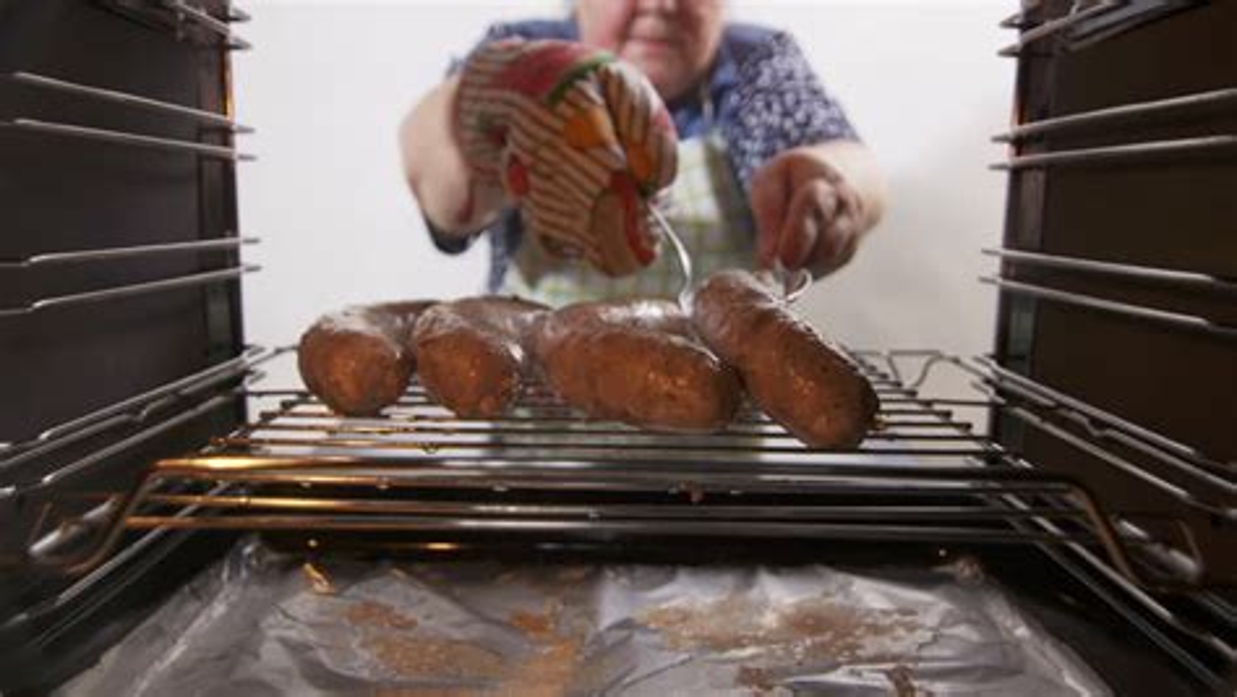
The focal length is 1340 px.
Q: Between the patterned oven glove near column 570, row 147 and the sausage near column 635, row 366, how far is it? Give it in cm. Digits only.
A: 28.8
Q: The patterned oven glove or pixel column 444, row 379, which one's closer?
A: pixel column 444, row 379
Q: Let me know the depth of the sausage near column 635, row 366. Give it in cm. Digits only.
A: 77.5
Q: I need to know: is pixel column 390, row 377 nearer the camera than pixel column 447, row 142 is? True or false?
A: True.
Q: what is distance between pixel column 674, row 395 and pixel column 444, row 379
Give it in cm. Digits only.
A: 14.1
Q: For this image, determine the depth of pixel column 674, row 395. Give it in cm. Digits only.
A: 76.2
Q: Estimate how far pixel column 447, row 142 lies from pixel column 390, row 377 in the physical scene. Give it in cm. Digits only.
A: 29.1
